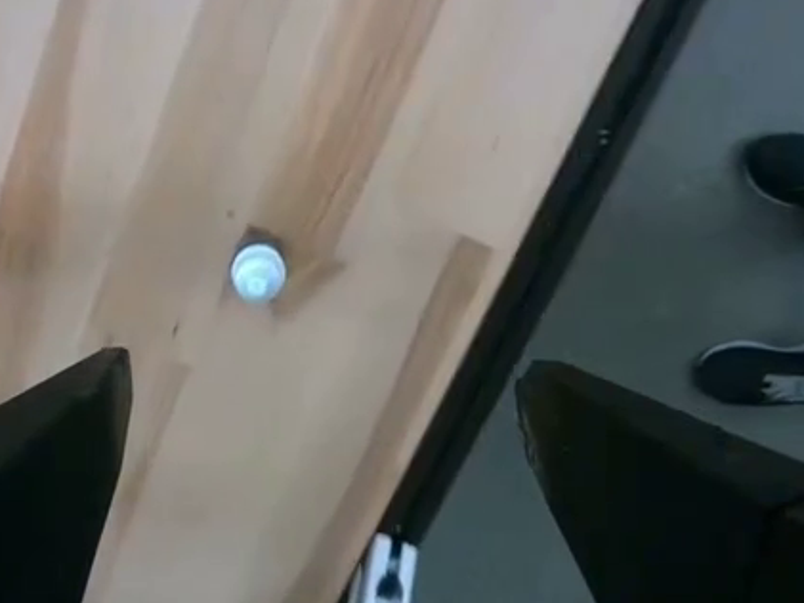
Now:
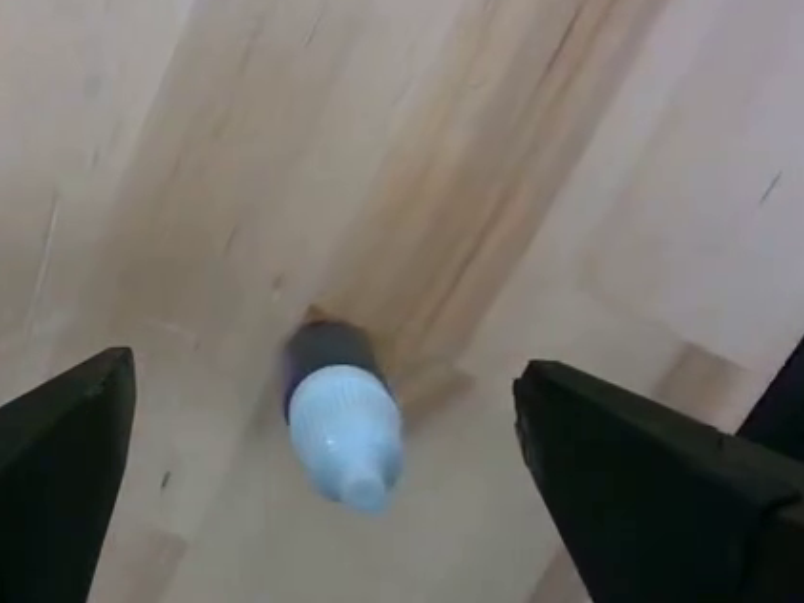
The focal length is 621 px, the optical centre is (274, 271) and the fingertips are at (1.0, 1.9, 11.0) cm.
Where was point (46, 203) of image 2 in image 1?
[104, 180]
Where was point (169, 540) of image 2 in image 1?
[179, 367]
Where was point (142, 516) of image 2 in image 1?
[161, 353]
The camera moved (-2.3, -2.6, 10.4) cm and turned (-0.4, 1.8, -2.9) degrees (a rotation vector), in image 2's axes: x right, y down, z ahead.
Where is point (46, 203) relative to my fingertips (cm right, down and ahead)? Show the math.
Same point in image 1: (104, 180)
Lens distortion: small
Without the rotation = (104, 180) rotated by (0.4, -1.8, 2.9) degrees = (88, 166)
Parallax in x = 88 - 46 = 42 px
Pixels from centre = 88 - 274 = -186 px
Depth = (focal length * move right - pixels from centre * move ahead) / parallax = (621 * (-2.3) - (-186) * 10.4) / 42 = (-1428.3 - (-1934.4)) / 42 = 506.1 / 42 = 12.1 cm
Right of the camera = (x - centre x) * depth / focal length = (46 - 274) * 12.1 / 621 = -4.4 cm
Down from the camera = (y - centre y) * depth / focal length = (203 - 271) * 12.1 / 621 = -1.3 cm
Offset = (right, down, depth) - fingertips = (-4.4, -1.3, 12.1) - (1.0, 1.9, 11.0) = (-5.4, -3.2, 1.1) cm
Between the fingers? no
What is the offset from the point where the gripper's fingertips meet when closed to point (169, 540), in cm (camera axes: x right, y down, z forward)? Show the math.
Same point in image 1: (179, 367)
Lens distortion: small
Without the rotation = (179, 367) rotated by (0.4, -1.8, 2.9) degrees = (154, 358)
Parallax in y = 358 - 540 = -182 px
Pixels from centre = 358 - 271 = 87 px
Depth = (focal length * move down - pixels from centre * move ahead) / parallax = (621 * (-2.6) - 87 * 10.4) / (-182) = (-1614.6 - 904.8) / (-182) = -2519.4 / (-182) = 13.8 cm
Right of the camera = (x - centre x) * depth / focal length = (169 - 274) * 13.8 / 621 = -2.3 cm
Down from the camera = (y - centre y) * depth / focal length = (540 - 271) * 13.8 / 621 = 6.0 cm
Offset = (right, down, depth) - fingertips = (-2.3, 6.0, 13.8) - (1.0, 1.9, 11.0) = (-3.3, 4.1, 2.8) cm
Between the fingers? no
